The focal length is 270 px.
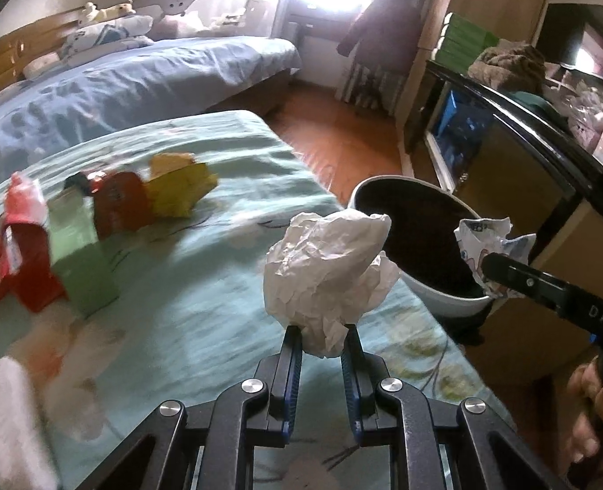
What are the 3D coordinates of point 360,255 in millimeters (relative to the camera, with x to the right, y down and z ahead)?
(23, 4, 105)

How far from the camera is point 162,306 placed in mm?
153

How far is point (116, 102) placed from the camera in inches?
17.53

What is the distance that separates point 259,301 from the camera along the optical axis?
0.551 ft

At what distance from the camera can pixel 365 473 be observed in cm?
10.3

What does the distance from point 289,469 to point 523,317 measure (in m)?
0.574

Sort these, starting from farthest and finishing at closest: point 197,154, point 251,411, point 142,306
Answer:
1. point 197,154
2. point 142,306
3. point 251,411

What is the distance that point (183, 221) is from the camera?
20.2 cm

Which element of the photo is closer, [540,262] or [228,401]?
[228,401]

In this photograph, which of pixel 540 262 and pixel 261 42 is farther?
pixel 261 42

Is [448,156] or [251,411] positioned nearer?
[251,411]

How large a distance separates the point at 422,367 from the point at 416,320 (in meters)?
0.035

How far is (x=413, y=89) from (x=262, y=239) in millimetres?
1859

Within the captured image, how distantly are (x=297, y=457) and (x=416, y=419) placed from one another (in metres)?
0.082

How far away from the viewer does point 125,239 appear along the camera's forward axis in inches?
7.23

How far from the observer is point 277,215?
8.57 inches

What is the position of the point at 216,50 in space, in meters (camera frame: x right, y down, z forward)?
(-0.314, -0.697, 0.786)

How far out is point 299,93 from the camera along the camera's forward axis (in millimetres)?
2111

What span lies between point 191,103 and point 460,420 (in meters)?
0.894

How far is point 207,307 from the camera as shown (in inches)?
6.25

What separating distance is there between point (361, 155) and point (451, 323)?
134.9 centimetres

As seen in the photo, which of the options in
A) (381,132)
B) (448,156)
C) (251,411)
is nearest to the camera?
(251,411)

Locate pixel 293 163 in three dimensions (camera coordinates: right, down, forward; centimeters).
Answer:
(-0.9, -8.4, 28.1)
